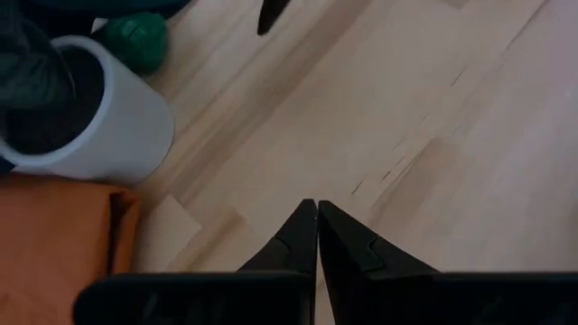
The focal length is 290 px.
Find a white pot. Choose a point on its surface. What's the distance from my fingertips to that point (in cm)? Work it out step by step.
Where the fingertips would meet: at (318, 216), depth ~ 11.0 cm
White pot: at (117, 152), depth ~ 20.5 cm
Forward = object depth - fingertip depth = 20.5 - 11.0 = 9.5 cm
Right of the fingertips ~ -13.2 cm
Down from the fingertips ~ -2.8 cm
Distance = sqrt(forward**2 + right**2 + down**2) = sqrt(9.5**2 + (-13.2)**2 + (-2.8)**2) = 16.5 cm
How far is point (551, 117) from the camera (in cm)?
20.6
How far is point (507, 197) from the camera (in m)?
0.197
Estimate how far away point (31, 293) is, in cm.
19.9
